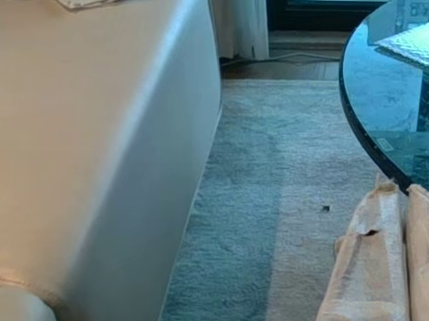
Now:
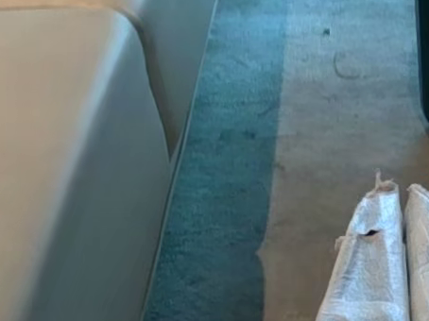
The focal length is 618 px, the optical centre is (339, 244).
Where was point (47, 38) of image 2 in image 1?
out of view
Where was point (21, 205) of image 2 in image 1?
out of view
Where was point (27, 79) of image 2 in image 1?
out of view
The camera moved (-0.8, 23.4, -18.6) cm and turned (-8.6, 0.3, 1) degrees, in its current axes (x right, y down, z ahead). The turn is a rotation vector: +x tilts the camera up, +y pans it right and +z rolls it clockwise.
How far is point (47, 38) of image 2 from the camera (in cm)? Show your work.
Same point in image 1: out of view, so can't triangulate
Depth by eye ≈ 63.9 cm
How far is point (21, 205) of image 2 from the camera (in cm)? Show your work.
Same point in image 1: out of view, so can't triangulate
Depth by eye ≈ 47.9 cm
